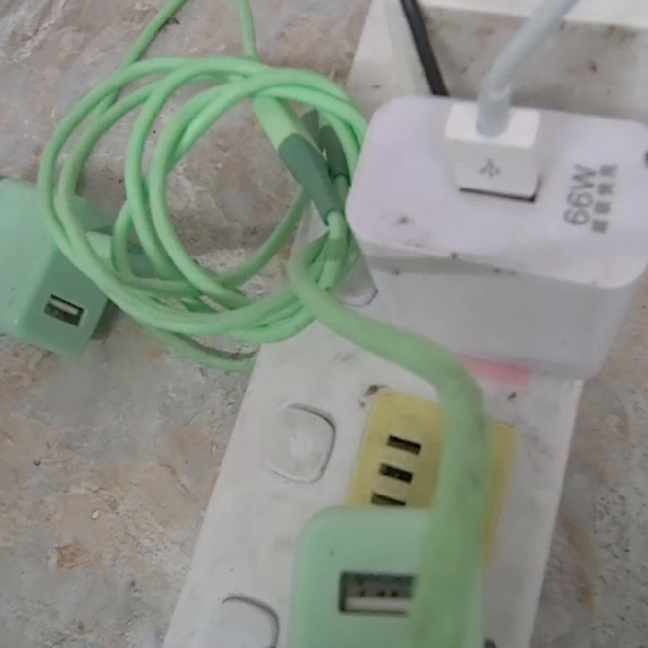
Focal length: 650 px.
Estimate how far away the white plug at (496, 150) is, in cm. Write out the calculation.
Actual size ≈ 1.5 cm
Endpoints: (443, 145), (538, 155)
Apparent size = √((538 - 443)² + (155 - 145)²) = 96 px
Depth = focal length × actual size / apparent size = 650 × 1.5 / 96 = 10.2 cm
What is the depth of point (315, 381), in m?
0.16
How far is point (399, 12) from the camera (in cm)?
12.3
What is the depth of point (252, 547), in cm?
15.3
